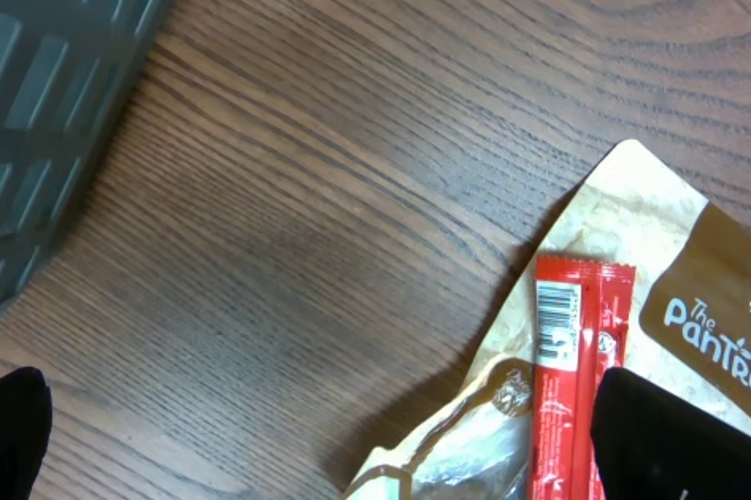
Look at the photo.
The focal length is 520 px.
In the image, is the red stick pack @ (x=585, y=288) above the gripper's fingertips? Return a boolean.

true

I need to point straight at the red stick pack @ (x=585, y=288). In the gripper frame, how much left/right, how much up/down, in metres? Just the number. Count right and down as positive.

(0.103, 0.037)

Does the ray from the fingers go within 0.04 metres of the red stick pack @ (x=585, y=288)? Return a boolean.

false

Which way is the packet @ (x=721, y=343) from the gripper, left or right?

right

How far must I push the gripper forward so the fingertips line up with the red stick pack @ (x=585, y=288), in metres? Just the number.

0.091

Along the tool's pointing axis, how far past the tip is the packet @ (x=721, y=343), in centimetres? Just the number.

8.4

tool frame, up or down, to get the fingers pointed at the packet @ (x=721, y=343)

down

